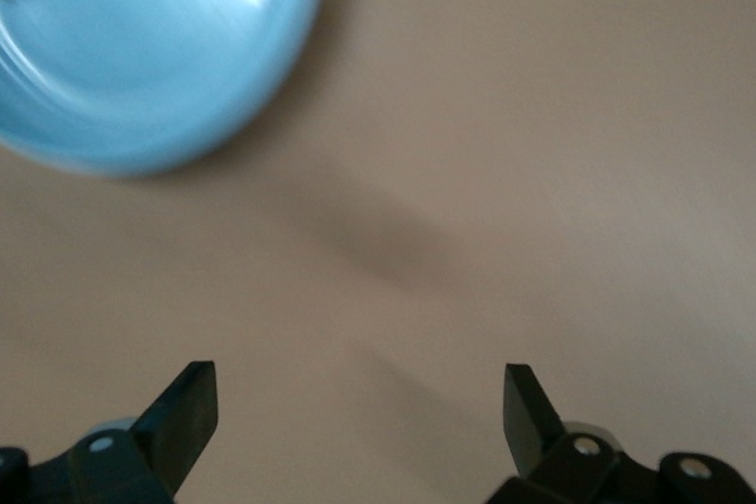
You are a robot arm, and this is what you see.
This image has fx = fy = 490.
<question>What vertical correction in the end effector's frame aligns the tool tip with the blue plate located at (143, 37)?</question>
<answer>13.2 cm up</answer>
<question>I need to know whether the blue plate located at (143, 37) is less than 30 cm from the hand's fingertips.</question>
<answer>yes</answer>
